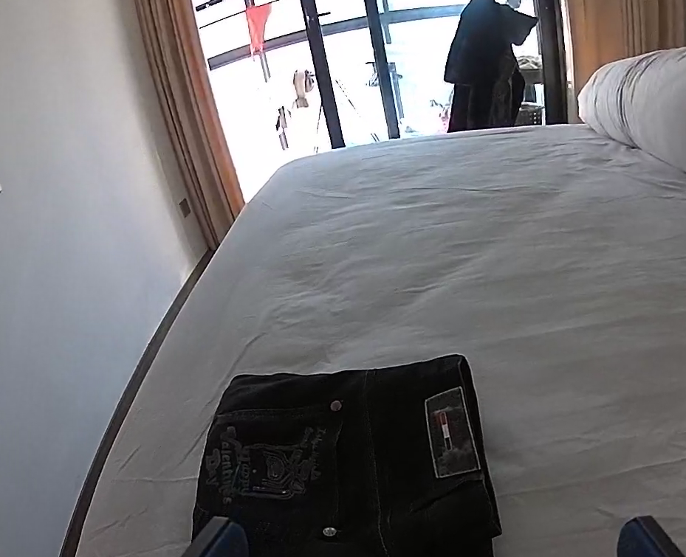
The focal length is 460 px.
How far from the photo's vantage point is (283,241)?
0.828 meters

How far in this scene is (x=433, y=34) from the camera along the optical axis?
9.359ft

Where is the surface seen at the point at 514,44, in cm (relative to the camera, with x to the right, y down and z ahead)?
(66.8, -107.5, 171.8)

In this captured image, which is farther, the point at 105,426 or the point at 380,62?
the point at 380,62

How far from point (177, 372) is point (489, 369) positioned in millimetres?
379

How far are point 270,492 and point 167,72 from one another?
2274 millimetres

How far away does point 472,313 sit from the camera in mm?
511

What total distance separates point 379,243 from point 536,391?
0.405 meters

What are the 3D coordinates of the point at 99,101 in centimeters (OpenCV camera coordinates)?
(-108.9, -83.2, 169.5)

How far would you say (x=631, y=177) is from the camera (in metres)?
0.824

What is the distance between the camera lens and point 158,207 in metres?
2.242

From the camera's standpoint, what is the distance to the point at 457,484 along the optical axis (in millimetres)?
286

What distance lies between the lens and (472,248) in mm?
651

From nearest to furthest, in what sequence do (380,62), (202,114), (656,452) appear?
(656,452)
(202,114)
(380,62)

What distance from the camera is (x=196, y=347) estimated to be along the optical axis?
1.929ft

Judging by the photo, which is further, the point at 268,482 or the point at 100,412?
the point at 100,412

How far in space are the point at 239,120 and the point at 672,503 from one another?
339.0 centimetres

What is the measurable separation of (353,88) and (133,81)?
1.535 meters

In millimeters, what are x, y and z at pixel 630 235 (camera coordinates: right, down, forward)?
(436, -89, 605)

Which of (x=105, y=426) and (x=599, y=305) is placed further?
(x=105, y=426)

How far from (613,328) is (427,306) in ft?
0.724

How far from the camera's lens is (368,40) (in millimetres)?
2845

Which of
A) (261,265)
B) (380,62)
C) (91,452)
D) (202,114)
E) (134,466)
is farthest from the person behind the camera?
(380,62)
